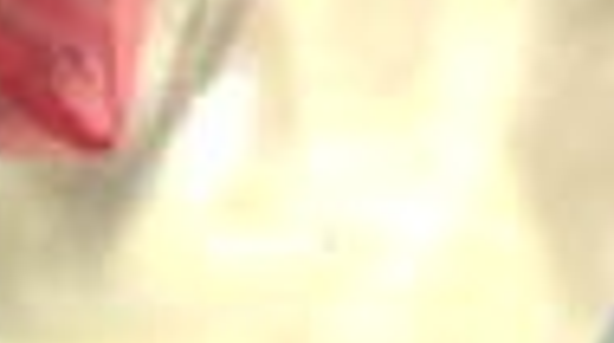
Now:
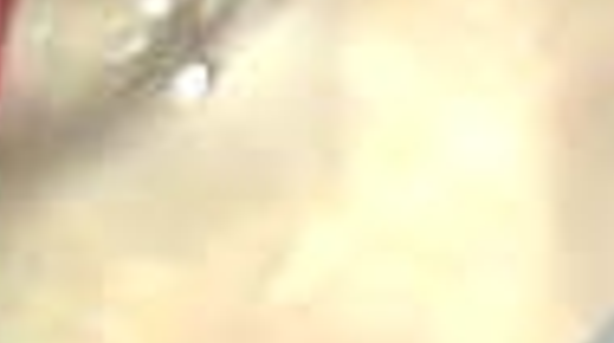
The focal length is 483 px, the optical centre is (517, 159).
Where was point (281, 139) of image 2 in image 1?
[368, 259]
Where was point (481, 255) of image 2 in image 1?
[502, 295]
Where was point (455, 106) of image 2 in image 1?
[463, 211]
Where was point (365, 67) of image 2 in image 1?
[406, 207]
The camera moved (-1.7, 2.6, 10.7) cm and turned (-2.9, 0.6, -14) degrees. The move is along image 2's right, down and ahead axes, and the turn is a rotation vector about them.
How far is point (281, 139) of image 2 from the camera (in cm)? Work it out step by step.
In image 1: (368, 259)
Lens distortion: too large to triangulate
Depth ≈ 14.4 cm
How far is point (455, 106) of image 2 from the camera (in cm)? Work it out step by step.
In image 1: (463, 211)
Lens distortion: small
Corrected for the turn = (463, 211) rotated by (2.9, -0.6, 14) degrees = (450, 172)
Shift in y = 172 - 106 = 66 px
Pixels from centre = 172 - 159 = 13 px
Depth = (focal length * move down - pixels from centre * move ahead) / shift = (483 * 2.6 - 13 * 10.7) / 66 = (1255.8 - 139.1) / 66 = 1116.7 / 66 = 16.9 cm
